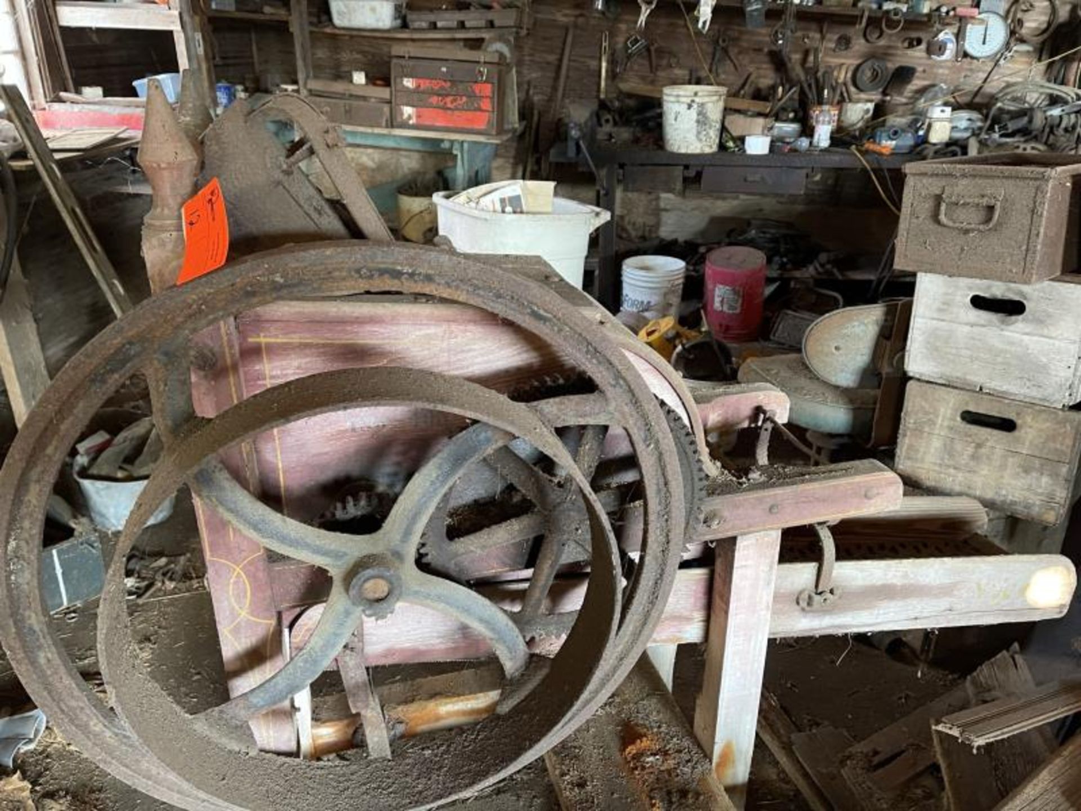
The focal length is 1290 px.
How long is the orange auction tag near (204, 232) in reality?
0.16 m
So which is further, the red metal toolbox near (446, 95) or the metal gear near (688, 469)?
the red metal toolbox
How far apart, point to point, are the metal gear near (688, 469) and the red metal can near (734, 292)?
2.15 m
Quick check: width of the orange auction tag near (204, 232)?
0.07 m
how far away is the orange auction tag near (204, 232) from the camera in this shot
2.02 m
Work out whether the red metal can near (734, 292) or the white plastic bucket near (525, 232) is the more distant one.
the red metal can
